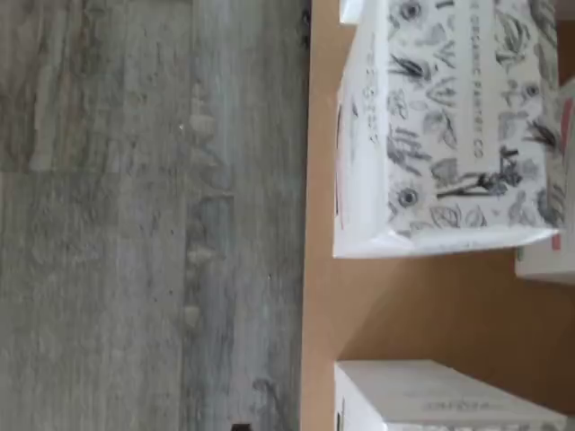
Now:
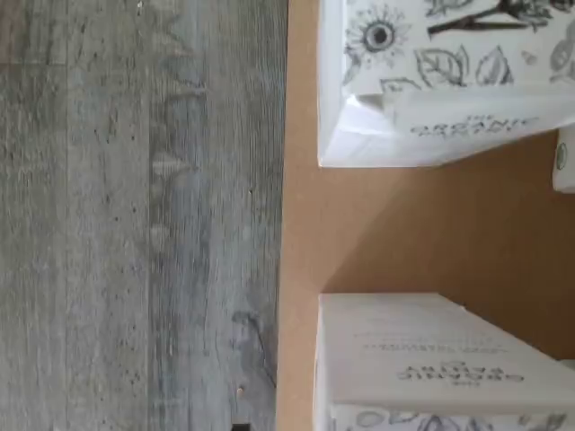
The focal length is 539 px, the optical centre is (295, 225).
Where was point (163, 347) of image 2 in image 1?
[193, 413]
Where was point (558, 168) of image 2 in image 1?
[518, 260]
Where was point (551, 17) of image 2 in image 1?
[507, 189]
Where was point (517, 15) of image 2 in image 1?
[488, 188]
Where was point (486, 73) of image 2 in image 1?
[471, 220]
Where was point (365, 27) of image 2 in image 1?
[399, 192]
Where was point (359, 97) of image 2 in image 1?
[397, 232]
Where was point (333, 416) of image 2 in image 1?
[387, 430]
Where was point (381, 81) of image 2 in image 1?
[410, 223]
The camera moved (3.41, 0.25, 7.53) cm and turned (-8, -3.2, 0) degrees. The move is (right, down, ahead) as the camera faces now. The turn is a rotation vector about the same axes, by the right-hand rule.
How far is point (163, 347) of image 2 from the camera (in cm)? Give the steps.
Match in image 1: (193, 413)
Lens distortion: small
Without the rotation = (193, 413) rotated by (8, 3.2, 0) degrees = (227, 331)
Disparity in x = 227 − 163 = 64 px
Pixels from centre = 227 − 295 = -68 px
Depth = (focal length × move right − pixels from centre × move ahead) ÷ disparity = (539 × 3.41 − (-68) × 7.53) ÷ 64 = (1837.99 − (-512.04)) ÷ 64 = 2350.03 ÷ 64 = 36.7 cm
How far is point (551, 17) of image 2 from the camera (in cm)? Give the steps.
Match in image 1: (507, 189)
Lens distortion: small
Without the rotation = (507, 189) rotated by (8, 3.2, 0) degrees = (547, 110)
Disparity in y = 110 − 17 = 93 px
Pixels from centre = 110 − 225 = -115 px
Depth = (focal length × move down − pixels from centre × move ahead) ÷ disparity = (539 × 0.25 − (-115) × 7.53) ÷ 93 = (134.75 − (-865.95)) ÷ 93 = 1000.7 ÷ 93 = 10.8 cm
